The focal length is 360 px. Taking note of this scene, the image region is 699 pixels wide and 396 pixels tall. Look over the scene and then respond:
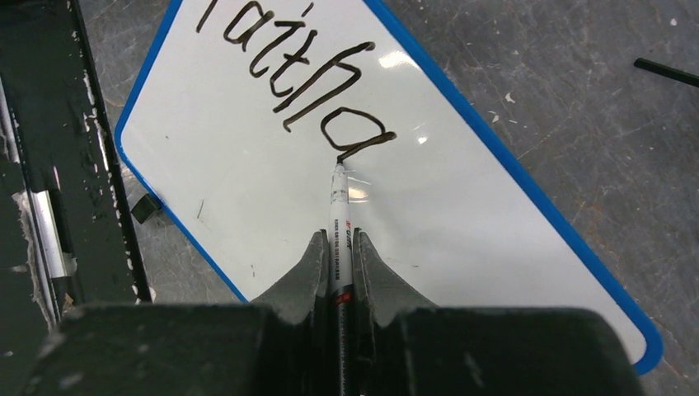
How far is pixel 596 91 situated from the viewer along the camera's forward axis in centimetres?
34.8

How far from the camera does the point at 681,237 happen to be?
0.347 metres

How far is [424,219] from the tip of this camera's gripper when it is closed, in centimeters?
5.3

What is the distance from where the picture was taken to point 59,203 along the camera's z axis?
11.10 inches

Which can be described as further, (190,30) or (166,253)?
(166,253)

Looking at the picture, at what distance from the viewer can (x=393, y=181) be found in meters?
0.183

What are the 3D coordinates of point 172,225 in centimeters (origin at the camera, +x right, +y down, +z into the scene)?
(-14.3, 2.2, 29.1)

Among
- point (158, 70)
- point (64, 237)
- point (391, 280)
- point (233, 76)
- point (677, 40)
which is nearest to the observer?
point (391, 280)

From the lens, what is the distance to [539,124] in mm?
338

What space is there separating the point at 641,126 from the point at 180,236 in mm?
446

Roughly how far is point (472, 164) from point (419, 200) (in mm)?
32

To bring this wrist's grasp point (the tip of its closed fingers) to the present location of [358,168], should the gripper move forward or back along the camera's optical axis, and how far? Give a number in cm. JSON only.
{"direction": "forward", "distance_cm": 3.9}

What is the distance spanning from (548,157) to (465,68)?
115 millimetres

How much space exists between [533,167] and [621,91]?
12.6 centimetres

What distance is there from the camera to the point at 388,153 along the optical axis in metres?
0.178

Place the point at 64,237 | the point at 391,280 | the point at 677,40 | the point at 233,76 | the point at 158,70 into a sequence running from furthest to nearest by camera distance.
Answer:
the point at 677,40, the point at 64,237, the point at 158,70, the point at 233,76, the point at 391,280

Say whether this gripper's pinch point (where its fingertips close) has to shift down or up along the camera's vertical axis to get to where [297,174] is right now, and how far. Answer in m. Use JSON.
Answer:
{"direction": "up", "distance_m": 0.031}

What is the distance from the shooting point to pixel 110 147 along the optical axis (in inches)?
11.51

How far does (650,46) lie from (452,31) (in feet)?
0.689

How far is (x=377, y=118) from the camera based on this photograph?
0.174 meters

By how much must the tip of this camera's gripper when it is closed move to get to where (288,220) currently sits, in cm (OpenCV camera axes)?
(-3.5, -0.4, 7.1)

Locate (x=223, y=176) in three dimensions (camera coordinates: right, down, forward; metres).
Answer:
(-0.080, -0.014, 0.230)

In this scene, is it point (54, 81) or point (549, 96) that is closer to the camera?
point (54, 81)

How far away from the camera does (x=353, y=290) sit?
8.7cm

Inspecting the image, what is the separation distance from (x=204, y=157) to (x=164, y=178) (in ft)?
0.151

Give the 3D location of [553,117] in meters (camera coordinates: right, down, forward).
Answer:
(0.198, -0.079, 0.340)
